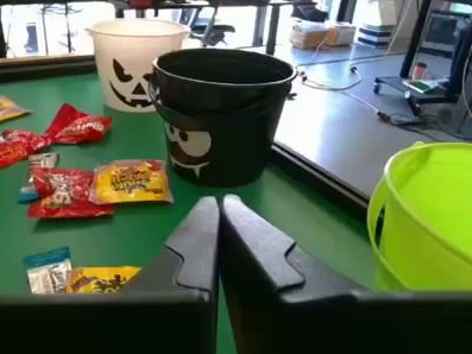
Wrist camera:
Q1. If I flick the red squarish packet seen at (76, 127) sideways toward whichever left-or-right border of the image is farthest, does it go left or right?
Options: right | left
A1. right

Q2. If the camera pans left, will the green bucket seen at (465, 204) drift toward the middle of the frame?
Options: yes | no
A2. no

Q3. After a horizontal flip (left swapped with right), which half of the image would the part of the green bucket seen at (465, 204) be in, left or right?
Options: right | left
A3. left

